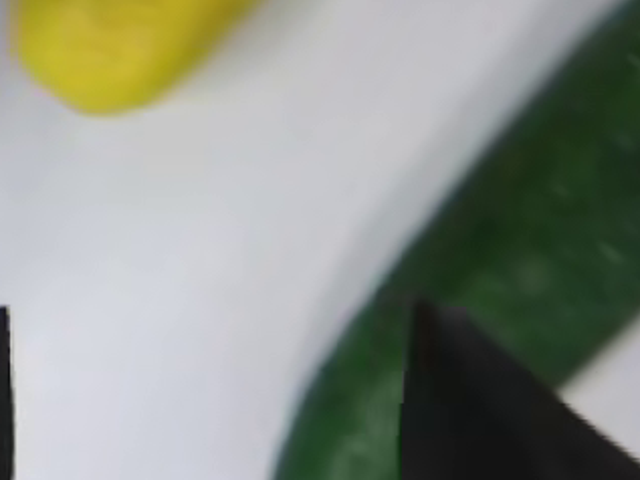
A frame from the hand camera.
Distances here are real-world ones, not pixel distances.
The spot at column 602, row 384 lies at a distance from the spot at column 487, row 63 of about 7.8 centimetres.
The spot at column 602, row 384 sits 23.7 centimetres from the camera.
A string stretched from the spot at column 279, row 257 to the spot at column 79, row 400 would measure 8.5 centimetres.
